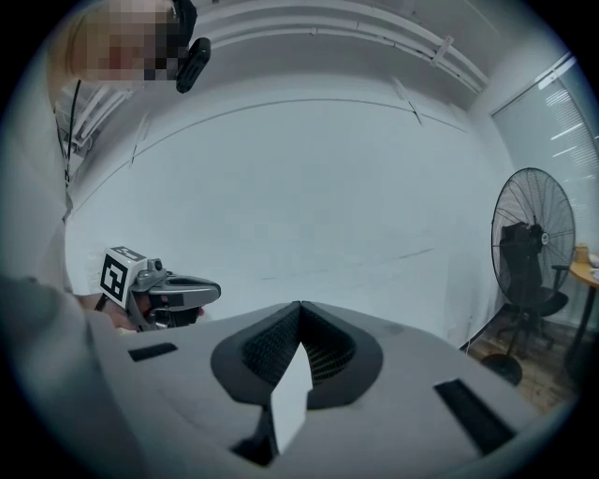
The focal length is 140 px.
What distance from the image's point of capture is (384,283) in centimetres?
66.9

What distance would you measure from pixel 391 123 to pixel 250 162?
3.163 feet

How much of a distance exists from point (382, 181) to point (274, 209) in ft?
1.97

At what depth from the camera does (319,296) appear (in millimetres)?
664

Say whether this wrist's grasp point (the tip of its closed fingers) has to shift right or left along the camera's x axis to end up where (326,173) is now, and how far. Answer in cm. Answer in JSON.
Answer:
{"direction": "right", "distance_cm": 13.3}

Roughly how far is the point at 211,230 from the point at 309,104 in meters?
0.96

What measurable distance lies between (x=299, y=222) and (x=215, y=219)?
43.4 centimetres

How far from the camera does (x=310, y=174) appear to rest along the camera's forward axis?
2.251ft

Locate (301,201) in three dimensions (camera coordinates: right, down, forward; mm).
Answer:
(1, -166, 680)

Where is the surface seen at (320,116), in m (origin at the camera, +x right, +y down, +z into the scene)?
(0.114, -0.722, 0.705)

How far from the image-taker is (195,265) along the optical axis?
2.151ft

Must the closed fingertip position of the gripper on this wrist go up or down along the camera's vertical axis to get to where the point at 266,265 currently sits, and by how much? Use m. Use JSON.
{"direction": "down", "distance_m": 0.091}

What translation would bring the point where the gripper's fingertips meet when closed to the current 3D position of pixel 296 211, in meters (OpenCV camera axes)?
(-0.020, -0.167, 0.571)

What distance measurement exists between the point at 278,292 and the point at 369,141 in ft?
3.22

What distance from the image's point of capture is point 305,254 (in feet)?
2.20

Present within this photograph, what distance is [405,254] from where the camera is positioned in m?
0.68

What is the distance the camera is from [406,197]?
0.69 m

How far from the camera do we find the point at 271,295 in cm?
66.0

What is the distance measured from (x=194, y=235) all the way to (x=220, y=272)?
0.25m

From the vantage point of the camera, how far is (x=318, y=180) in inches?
27.00

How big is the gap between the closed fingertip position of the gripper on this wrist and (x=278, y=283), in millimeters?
595

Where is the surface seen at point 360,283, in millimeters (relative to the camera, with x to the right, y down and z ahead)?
(300, 247, 668)
